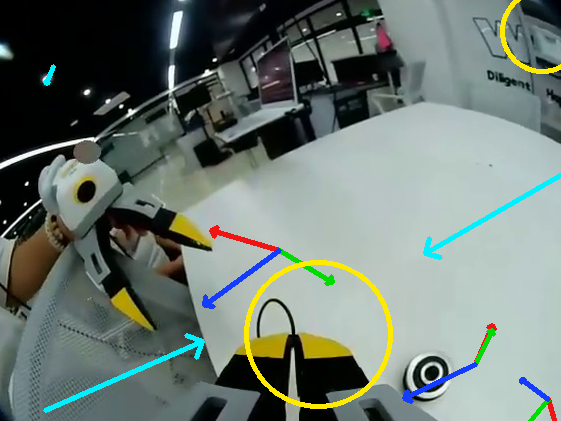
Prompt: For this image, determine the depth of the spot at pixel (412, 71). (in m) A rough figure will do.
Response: Approx. 1.3 metres

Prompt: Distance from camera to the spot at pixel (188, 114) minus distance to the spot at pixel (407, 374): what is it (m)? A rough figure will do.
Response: Approx. 3.0 metres

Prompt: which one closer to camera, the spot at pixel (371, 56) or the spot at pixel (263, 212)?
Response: The spot at pixel (263, 212)

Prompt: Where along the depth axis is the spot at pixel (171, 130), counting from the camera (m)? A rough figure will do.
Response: Approx. 4.3 metres

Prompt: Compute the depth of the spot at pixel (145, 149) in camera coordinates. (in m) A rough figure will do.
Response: Approx. 4.2 metres

